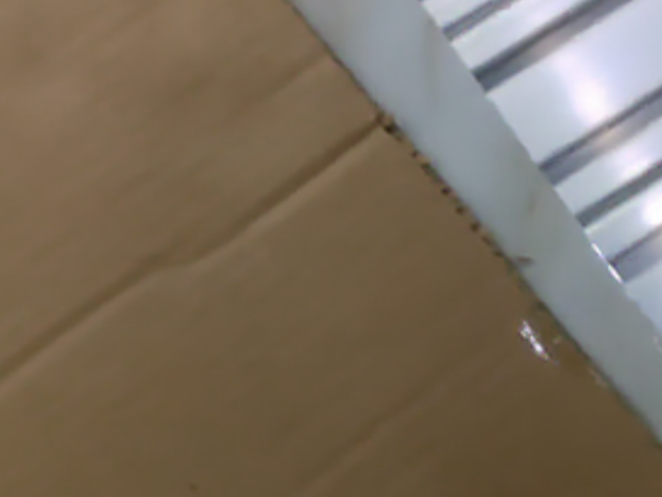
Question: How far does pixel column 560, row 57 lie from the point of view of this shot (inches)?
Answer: Roughly 14.7 in.

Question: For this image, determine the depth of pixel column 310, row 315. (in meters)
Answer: Roughly 0.352 m.

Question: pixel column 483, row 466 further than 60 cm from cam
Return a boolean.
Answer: False

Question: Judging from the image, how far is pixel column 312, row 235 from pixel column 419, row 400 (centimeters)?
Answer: Roughly 6.4 cm.

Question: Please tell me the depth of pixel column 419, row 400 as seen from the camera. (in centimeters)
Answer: Roughly 34.5 cm.

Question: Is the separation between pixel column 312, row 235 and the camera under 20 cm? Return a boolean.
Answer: False

